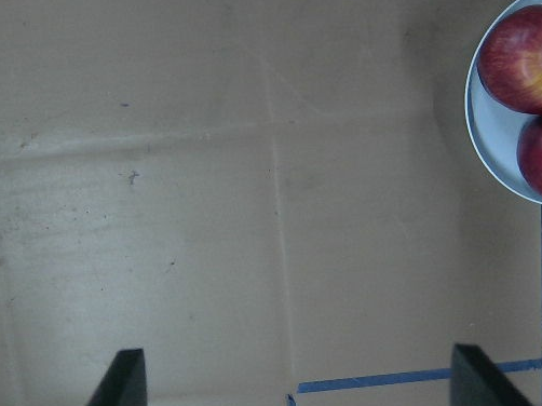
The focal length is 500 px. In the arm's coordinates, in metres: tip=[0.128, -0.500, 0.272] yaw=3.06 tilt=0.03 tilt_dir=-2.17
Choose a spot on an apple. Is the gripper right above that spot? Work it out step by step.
Apple: pixel (538, 62)
Spot straight below the gripper: (270, 221)
Offset right in the picture ≈ 0.186 m
Offset up in the picture ≈ 0.122 m
Picture right, in the arm's axes = (cos(yaw), sin(yaw)) = (cos(3.06), sin(3.06)) = (-0.997, 0.082)
Picture up, in the arm's axes = (-sin(yaw), cos(yaw)) = (-0.082, -0.997)
Move = offset right × picture right + offset up × picture up = 0.186 × (-0.997, 0.082) + 0.122 × (-0.082, -0.997) = (-0.195, -0.106) m
Goal = tip + move = (0.128, -0.500) + (-0.195, -0.106) = (-0.067, -0.606) m
Length of the move = √((-0.195)² + (-0.106)²) = 0.222 m
Lined up (within 0.02 m)? 0.222 ≥ 0.02, so no
